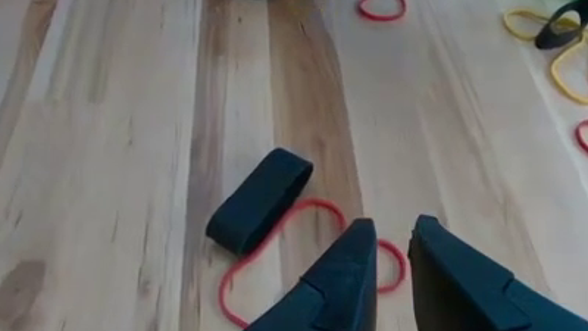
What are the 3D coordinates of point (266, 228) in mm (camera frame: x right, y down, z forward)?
(-12, 30, 229)

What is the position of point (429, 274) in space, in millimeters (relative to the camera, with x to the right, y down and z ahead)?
(24, 19, 83)

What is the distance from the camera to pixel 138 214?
23.8 centimetres

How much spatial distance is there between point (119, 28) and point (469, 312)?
0.978 ft

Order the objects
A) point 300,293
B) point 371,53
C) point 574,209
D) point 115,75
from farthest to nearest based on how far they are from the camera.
point 371,53
point 115,75
point 574,209
point 300,293

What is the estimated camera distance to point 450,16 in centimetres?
34.1

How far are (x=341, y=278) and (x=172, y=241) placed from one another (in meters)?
0.171

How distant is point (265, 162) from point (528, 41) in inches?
8.90

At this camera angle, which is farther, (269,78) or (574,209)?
(269,78)

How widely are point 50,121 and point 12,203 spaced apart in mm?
50

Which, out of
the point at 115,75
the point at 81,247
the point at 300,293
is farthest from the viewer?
the point at 115,75

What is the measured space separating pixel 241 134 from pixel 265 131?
0.013 m

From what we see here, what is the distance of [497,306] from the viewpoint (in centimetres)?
6.3

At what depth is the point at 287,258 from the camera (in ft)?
0.749

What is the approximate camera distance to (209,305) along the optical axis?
0.704ft

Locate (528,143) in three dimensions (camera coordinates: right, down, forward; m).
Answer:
(0.144, -0.013, 0.276)

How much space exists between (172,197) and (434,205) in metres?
0.134

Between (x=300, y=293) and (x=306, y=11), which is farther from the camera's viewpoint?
(x=306, y=11)

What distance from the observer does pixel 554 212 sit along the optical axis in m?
0.249

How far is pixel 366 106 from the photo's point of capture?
286 mm

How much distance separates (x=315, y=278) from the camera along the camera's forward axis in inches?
2.90

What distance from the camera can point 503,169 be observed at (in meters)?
0.264
